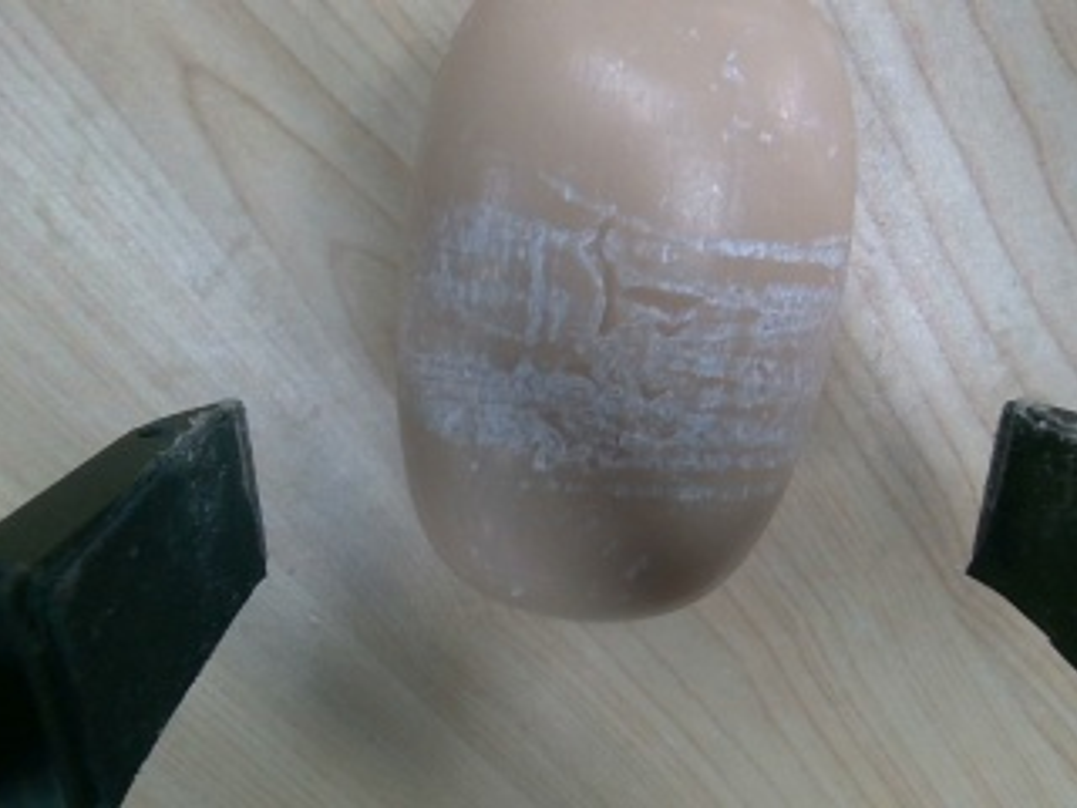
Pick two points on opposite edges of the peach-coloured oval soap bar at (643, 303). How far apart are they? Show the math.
Real size ≈ 5.3 cm
Edge pixels: (413, 279), (832, 323)
Size in pixels = √((832 − 413)² + (323 − 279)²) = 421 px
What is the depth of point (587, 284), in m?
0.09
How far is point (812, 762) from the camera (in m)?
0.14
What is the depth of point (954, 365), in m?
0.12
